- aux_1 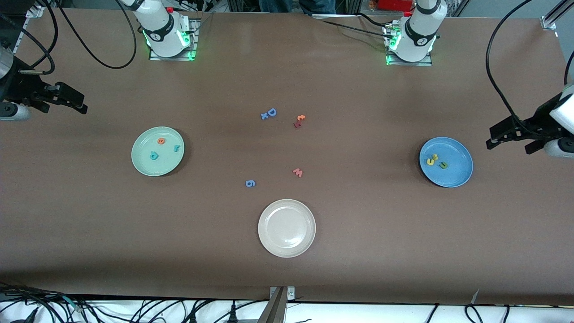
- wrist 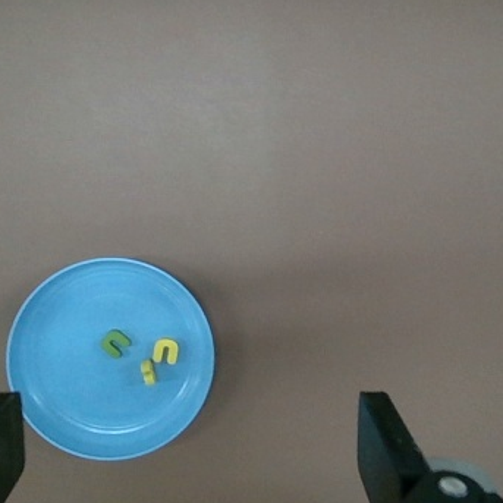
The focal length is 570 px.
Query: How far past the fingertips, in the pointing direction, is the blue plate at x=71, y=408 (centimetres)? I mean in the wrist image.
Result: 38.0
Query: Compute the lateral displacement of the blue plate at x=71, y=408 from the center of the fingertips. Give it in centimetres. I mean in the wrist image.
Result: left: 14.6
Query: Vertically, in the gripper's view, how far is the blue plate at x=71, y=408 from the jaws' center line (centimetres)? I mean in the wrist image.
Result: down: 18.9
